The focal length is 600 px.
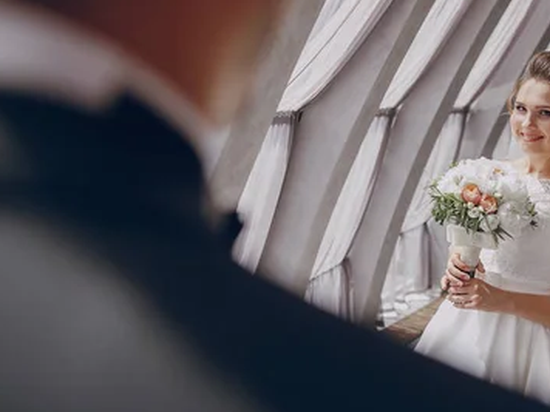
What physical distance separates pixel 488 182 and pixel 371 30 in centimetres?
195

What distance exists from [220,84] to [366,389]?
0.82m

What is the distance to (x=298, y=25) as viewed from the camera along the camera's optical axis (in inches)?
98.4

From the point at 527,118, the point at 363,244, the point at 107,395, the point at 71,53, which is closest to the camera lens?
the point at 107,395

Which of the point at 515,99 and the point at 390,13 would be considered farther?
the point at 390,13

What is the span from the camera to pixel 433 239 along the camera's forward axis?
19.1 ft

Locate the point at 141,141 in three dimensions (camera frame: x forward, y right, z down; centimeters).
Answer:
(51, -11, -5)

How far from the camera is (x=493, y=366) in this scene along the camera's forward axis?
1990 millimetres

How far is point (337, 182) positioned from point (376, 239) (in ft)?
3.75

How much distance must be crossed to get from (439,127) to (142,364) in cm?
461

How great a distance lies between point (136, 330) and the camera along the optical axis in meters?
0.37

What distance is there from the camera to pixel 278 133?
3.52 metres

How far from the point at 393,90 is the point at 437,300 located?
197cm

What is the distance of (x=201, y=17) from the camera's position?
3.40 ft

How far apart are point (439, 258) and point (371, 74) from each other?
9.51 feet

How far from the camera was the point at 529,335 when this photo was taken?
2.00 metres

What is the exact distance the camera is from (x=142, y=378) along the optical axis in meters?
0.37

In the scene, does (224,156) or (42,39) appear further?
(224,156)

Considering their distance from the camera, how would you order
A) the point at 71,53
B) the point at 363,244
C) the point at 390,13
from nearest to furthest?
the point at 71,53 → the point at 390,13 → the point at 363,244

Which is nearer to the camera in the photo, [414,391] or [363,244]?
[414,391]

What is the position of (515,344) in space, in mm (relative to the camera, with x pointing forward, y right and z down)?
(1995, 823, 478)

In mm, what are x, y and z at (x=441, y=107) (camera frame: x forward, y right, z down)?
(4630, 1300, -775)

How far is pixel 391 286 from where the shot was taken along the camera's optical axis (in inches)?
208
